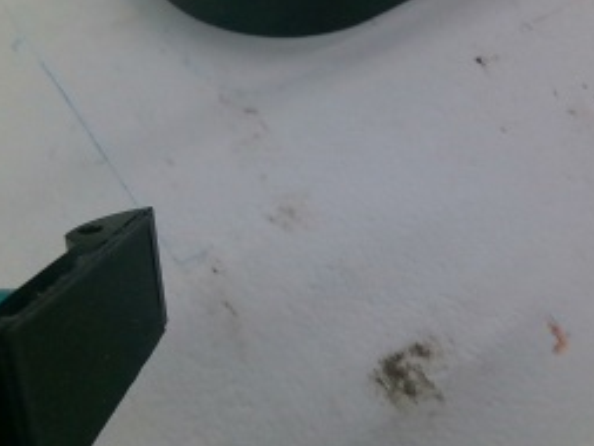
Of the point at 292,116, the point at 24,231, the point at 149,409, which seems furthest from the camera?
the point at 292,116

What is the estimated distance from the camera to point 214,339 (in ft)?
0.581

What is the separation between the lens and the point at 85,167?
214mm

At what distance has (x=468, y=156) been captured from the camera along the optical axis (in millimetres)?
212

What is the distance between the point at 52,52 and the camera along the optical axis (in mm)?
247

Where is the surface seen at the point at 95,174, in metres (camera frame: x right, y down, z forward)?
(-0.079, -0.019, 0.212)

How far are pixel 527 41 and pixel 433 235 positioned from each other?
0.130 m

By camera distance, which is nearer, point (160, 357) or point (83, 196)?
point (160, 357)

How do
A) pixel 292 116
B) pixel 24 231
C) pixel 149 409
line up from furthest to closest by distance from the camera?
pixel 292 116
pixel 24 231
pixel 149 409

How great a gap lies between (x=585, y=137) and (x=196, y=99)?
0.176 m

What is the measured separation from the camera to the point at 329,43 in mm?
248

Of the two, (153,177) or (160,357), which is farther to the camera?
(153,177)

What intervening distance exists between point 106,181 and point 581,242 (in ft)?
0.620

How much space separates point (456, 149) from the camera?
0.214m

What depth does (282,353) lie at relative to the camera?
174mm

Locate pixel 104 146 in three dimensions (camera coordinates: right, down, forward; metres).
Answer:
(-0.078, -0.032, 0.219)

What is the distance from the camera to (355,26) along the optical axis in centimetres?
25.4

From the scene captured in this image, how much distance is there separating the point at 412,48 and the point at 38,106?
0.172 metres

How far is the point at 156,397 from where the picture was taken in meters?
0.168

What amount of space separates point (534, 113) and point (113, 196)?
0.607ft

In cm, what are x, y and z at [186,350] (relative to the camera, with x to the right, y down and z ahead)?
(-3.6, 4.2, 17.5)

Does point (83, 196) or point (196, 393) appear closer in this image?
point (196, 393)

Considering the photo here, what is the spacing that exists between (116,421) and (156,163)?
3.87 inches
